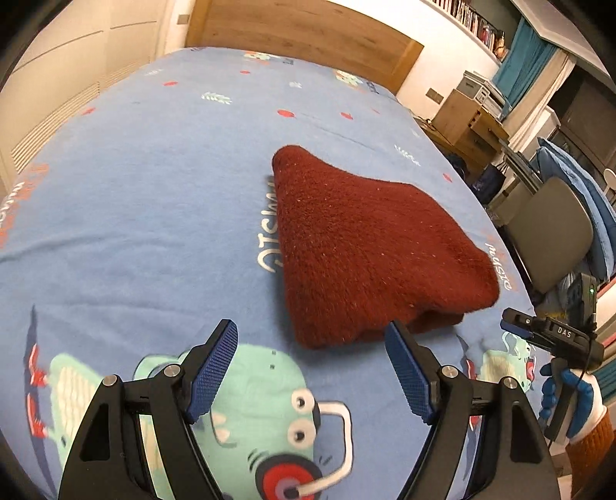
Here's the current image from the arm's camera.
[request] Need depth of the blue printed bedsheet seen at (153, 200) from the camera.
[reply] 0.251 metres
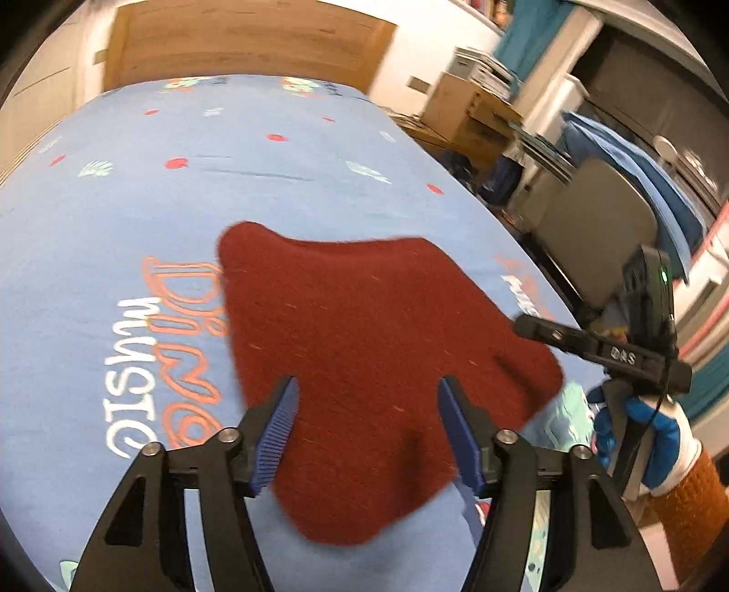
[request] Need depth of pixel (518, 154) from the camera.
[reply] 1.471 metres
